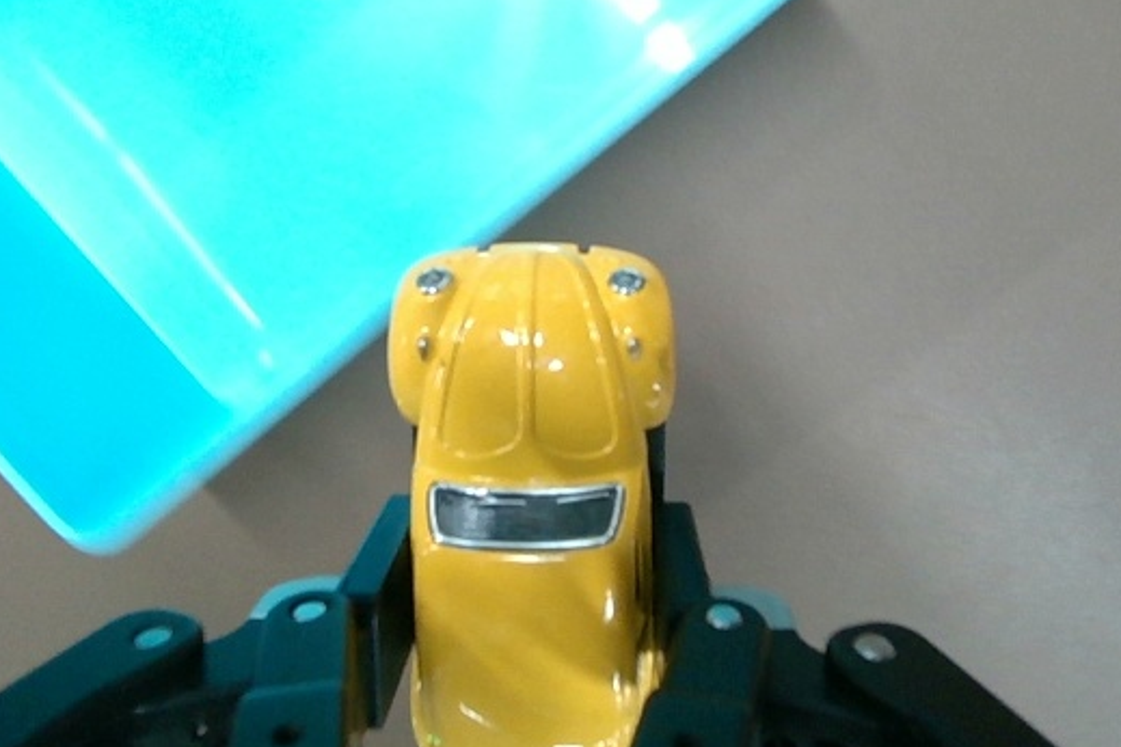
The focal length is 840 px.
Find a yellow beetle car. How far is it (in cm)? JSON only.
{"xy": [532, 348], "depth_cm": 13.4}
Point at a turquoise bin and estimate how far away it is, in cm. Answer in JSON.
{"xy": [264, 14], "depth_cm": 33.4}
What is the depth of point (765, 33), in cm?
32.9
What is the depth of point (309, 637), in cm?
11.1
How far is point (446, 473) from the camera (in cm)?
13.5
